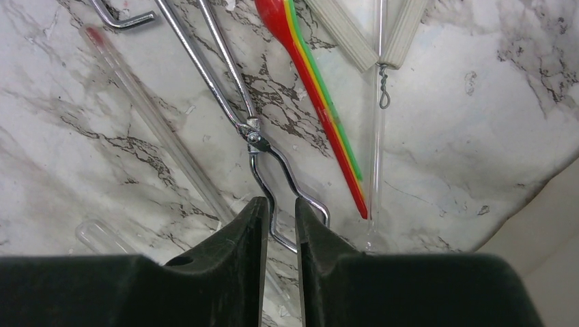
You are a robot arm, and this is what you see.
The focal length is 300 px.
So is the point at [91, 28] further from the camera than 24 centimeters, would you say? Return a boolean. false
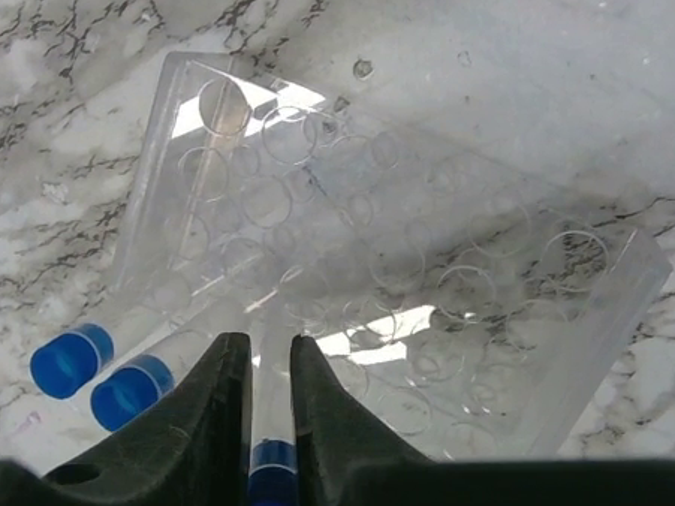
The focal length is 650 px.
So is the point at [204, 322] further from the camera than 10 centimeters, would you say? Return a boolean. true
